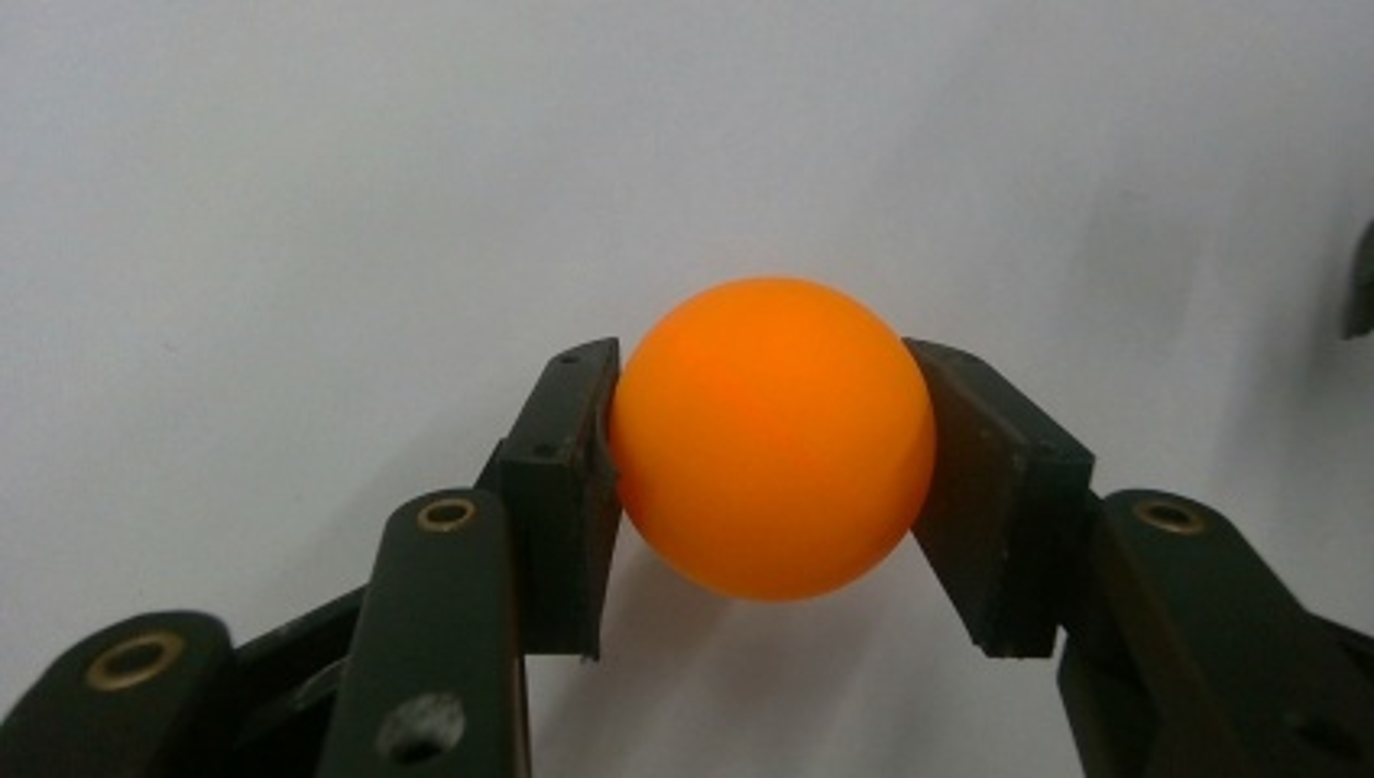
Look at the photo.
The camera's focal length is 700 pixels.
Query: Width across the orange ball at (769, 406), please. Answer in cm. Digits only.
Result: 4.0
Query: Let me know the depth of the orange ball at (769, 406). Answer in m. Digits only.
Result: 0.080
